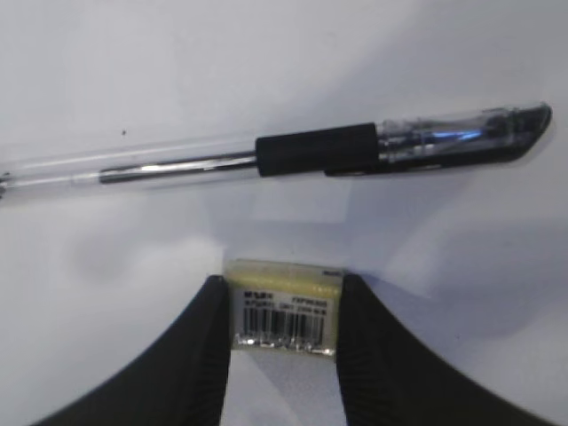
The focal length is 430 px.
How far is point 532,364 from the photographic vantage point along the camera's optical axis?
0.12 m

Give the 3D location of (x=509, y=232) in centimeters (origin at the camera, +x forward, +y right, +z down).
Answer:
(11.0, 5.6, 0.9)

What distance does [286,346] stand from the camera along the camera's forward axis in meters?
0.11

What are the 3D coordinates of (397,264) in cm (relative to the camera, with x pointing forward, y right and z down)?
(11.5, 3.0, 1.8)

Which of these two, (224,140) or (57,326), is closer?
(224,140)

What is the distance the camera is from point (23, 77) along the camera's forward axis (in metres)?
0.11

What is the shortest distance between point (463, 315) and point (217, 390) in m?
0.07

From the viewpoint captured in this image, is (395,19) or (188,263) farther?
(188,263)

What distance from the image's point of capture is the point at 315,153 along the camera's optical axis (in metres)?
0.10

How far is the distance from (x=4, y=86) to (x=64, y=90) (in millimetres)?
17

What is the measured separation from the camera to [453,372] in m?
0.07

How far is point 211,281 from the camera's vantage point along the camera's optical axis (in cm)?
11.1

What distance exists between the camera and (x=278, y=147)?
102mm

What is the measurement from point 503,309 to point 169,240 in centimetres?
9.1

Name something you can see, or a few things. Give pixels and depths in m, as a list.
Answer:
- pen [294,153]: 0.103 m
- eraser [285,308]: 0.108 m

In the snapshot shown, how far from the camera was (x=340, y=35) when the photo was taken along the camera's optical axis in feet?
0.34

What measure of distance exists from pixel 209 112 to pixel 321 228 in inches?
1.65
